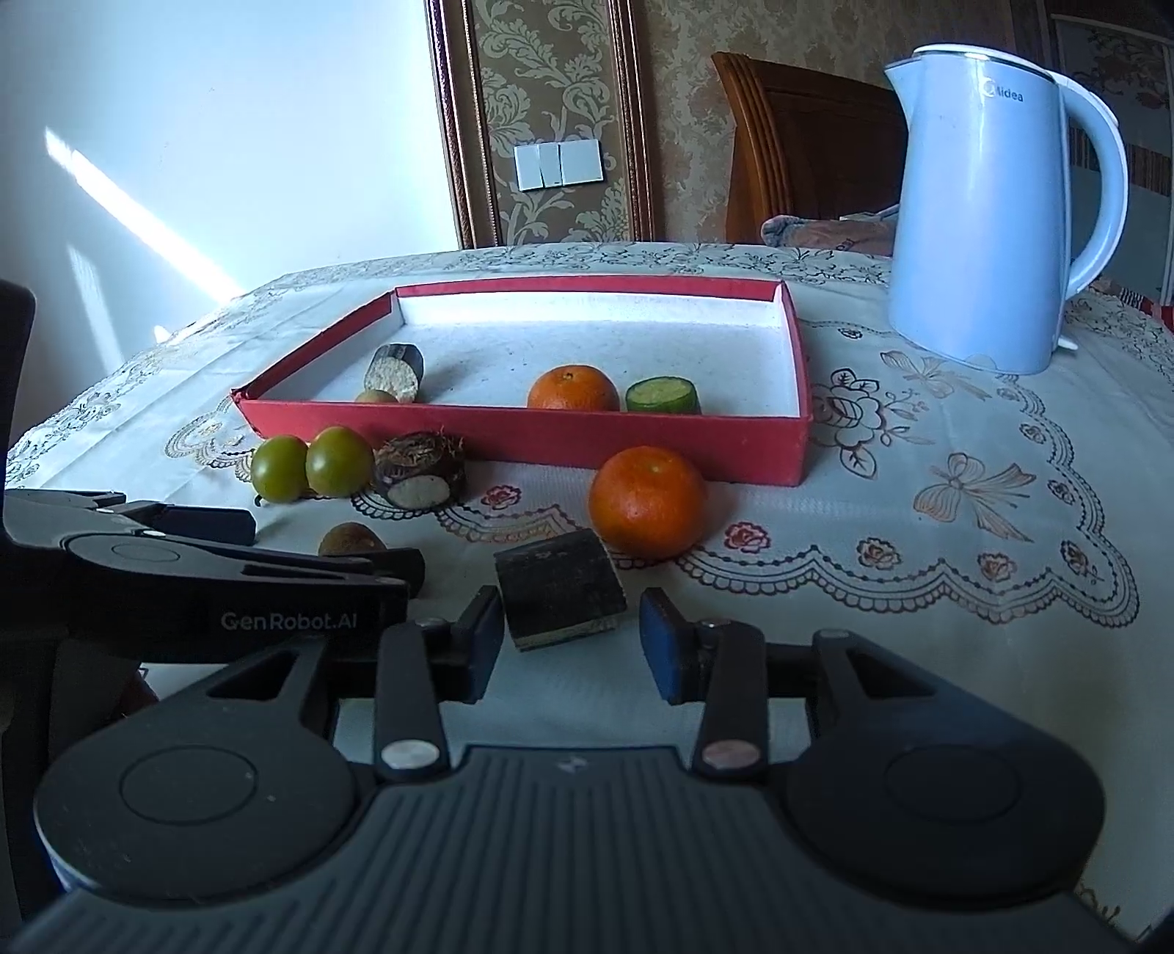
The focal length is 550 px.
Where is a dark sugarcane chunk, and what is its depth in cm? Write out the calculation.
Location: (560, 588)
Edges: (548, 540), (573, 637)
Apparent size = √((573 - 548)² + (637 - 540)²) = 100 px
Physical size ≈ 2.6 cm
Depth = focal length × physical size / apparent size = 550 × 2.6 / 100 = 14.3 cm
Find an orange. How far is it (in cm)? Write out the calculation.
Location: (646, 501)
Edges: (588, 500), (705, 506)
Apparent size = √((705 - 588)² + (506 - 500)²) = 117 px
Physical size ≈ 4.2 cm
Depth = focal length × physical size / apparent size = 550 × 4.2 / 117 = 19.7 cm
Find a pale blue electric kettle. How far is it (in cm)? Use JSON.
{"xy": [984, 269], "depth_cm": 27.4}
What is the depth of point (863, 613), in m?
0.160
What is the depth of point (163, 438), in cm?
33.7
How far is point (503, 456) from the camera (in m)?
0.253
